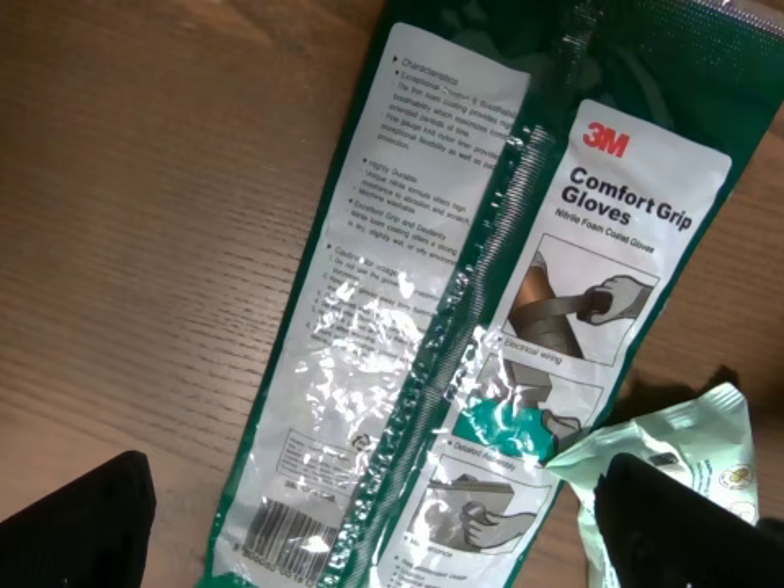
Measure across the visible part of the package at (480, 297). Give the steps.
True size ≈ 13.6 cm
Endpoints: (309, 241), (636, 348)
Size in the image = √((636 − 309)² + (348 − 241)²) = 344 px
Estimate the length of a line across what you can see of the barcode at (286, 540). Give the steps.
True size ≈ 3.7 cm
Endpoints: (252, 524), (326, 560)
Size in the image = √((326 − 252)² + (560 − 524)²) = 82 px
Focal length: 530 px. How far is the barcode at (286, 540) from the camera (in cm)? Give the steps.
Depth = focal length × true size ÷ size in the image = 530 × 3.7 ÷ 82 = 23.9 cm
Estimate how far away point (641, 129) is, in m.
0.185
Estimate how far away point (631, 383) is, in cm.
21.8
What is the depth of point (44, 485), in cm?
24.5
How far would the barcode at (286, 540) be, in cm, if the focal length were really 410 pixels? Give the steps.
Depth = focal length × true size ÷ size in the image = 410 × 3.7 ÷ 82 = 18.5 cm
